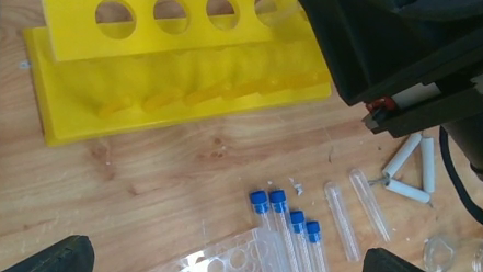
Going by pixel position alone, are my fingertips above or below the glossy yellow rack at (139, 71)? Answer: below
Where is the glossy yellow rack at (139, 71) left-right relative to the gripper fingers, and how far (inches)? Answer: left by 2.5
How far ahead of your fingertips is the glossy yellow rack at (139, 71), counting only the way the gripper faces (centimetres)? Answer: 19.4
